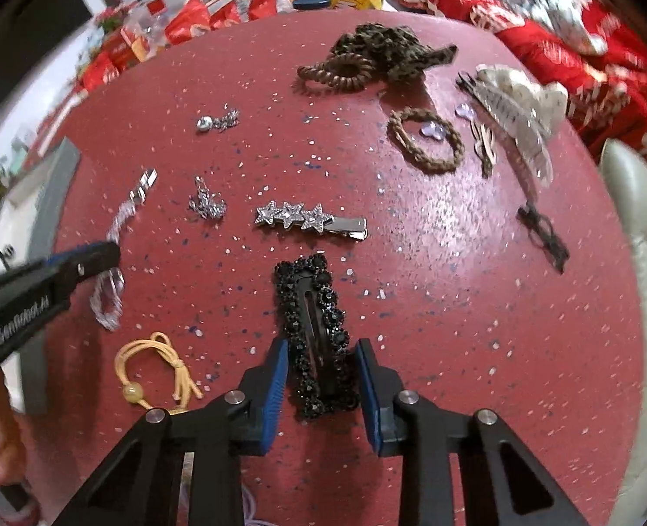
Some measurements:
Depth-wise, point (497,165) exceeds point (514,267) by 1 inch.
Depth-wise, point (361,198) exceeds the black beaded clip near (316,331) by 1 inch.
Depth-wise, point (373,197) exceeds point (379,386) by 3 inches.
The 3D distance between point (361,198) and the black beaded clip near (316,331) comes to 3 inches.
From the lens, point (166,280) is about 6 inches away.
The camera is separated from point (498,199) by 6 inches.
